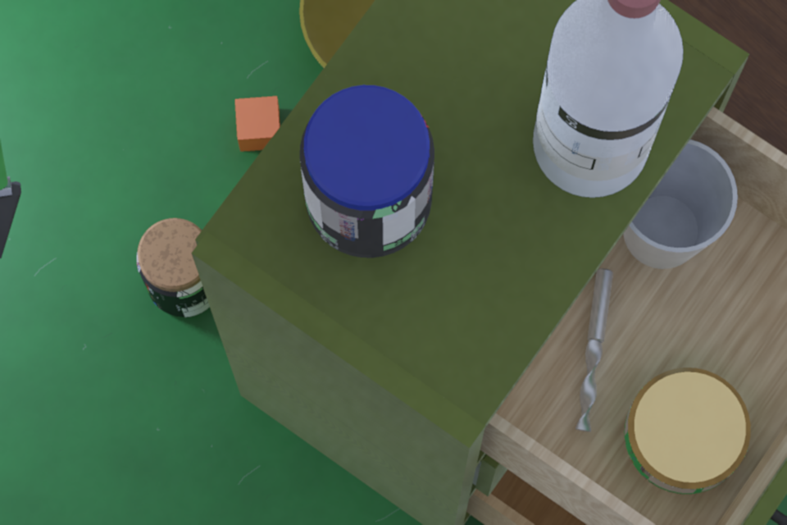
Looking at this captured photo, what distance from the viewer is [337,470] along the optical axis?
6.662ft

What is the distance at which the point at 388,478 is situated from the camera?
6.241 feet

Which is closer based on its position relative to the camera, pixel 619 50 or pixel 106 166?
pixel 619 50

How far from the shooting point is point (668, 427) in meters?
1.648

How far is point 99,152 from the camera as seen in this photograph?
2096 millimetres

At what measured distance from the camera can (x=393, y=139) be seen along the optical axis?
1431 millimetres

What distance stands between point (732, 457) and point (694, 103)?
252mm

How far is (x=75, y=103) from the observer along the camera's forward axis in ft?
6.910

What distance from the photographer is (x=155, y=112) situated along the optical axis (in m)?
2.104

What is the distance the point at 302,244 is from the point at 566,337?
0.807ft

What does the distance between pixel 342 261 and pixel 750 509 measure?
310 mm

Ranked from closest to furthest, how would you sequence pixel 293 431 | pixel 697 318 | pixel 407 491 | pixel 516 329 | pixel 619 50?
pixel 619 50
pixel 516 329
pixel 697 318
pixel 407 491
pixel 293 431

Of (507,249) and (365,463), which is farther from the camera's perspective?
(365,463)

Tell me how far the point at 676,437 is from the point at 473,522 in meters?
0.407

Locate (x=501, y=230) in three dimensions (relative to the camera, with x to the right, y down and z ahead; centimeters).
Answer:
(7.0, -2.1, 154.9)

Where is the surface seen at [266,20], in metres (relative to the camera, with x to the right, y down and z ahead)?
(-0.113, -0.215, 2.124)

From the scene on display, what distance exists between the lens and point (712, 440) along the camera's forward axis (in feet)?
5.399
